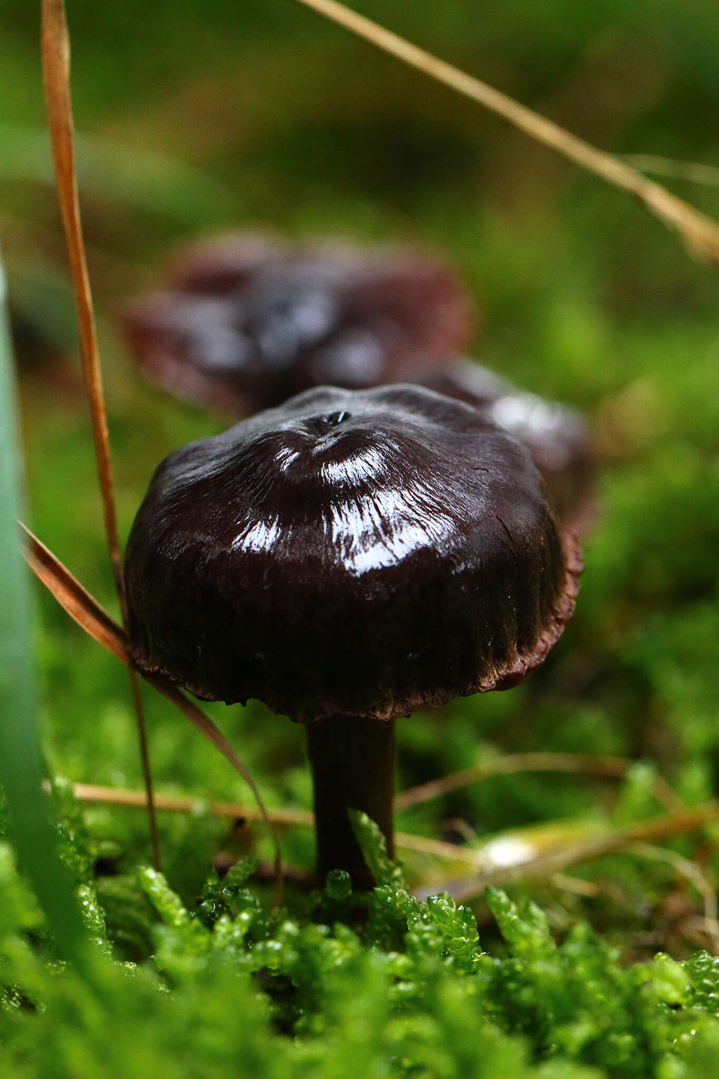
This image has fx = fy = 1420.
I'm wondering how far the curved straw stem at x=120, y=648 is from the surface at x=397, y=484. Answer: ~2.6 cm.
Find the distance between the mushroom at x=350, y=575 and the camera. Answer: ~9.6 cm.
Is the camera more than 26 cm away from the curved straw stem at x=120, y=648? (Y/N) Answer: N.
